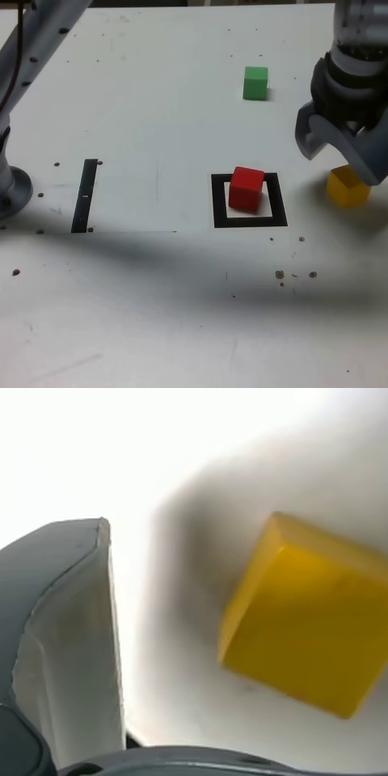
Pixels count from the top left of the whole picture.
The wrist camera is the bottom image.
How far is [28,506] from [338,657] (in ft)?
0.37

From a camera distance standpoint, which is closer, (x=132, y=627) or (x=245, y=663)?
(x=245, y=663)

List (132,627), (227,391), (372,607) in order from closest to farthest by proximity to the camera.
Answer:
(372,607)
(227,391)
(132,627)

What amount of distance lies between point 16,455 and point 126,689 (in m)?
0.10

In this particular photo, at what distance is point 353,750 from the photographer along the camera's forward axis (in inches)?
8.45

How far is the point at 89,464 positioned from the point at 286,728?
11.9cm

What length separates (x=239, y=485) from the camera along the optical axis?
0.614 ft

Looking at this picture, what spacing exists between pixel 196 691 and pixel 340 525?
0.256 feet

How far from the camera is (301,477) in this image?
18.5 cm

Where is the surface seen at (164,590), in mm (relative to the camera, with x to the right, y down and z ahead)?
(-11, 3, 201)

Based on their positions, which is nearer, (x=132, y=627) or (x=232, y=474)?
(x=232, y=474)

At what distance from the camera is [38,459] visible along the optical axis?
189mm

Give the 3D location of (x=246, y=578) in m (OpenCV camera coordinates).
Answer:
(0.016, -0.001, 0.187)

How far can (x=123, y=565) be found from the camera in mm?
199

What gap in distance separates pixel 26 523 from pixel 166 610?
0.195 feet

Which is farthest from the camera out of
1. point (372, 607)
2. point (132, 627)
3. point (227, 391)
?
point (132, 627)

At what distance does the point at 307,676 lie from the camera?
6.51 inches

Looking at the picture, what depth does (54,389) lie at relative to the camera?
0.595 ft

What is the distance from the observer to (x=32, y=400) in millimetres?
183

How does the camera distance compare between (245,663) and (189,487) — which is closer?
(245,663)

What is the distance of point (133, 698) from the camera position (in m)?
0.22

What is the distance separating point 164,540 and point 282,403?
5.8 cm

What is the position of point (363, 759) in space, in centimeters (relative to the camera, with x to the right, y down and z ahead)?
(6.0, 6.4, 21.5)
